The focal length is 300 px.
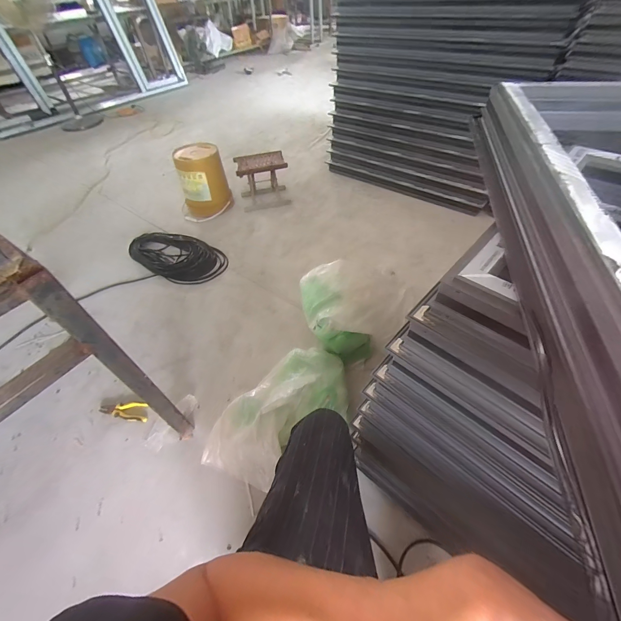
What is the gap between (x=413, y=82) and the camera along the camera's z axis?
1.68m

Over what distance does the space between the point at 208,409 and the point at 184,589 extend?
0.84 meters

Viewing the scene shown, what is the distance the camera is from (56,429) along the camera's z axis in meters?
1.01

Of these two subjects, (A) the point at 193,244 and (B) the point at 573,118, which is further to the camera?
(A) the point at 193,244

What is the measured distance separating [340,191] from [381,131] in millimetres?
426

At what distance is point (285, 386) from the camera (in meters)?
1.00

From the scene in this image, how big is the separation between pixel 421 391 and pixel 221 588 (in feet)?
1.20

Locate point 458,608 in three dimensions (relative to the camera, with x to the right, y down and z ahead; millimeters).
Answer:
(81, 163, 167)

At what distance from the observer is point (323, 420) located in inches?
24.43

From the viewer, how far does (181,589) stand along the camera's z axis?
28.7cm

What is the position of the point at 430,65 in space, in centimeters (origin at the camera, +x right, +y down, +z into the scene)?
(62.6, -127.5, 158.5)

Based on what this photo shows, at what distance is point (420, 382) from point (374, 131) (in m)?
1.92

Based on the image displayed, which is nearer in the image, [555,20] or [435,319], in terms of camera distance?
[435,319]

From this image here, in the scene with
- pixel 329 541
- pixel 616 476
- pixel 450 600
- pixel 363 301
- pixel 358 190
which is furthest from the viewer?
pixel 358 190

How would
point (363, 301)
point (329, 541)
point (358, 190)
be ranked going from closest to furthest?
point (329, 541) < point (363, 301) < point (358, 190)

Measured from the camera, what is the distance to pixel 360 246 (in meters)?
1.70

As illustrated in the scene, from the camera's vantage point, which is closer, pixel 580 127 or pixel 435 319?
pixel 435 319

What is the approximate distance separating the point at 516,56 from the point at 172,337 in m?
1.96

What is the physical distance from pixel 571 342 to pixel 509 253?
0.16 meters

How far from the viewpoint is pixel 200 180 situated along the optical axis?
5.849ft

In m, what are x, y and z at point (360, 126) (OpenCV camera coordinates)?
(0.317, -1.179, 1.951)

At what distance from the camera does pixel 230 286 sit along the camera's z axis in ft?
4.94

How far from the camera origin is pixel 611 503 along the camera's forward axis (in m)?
0.21
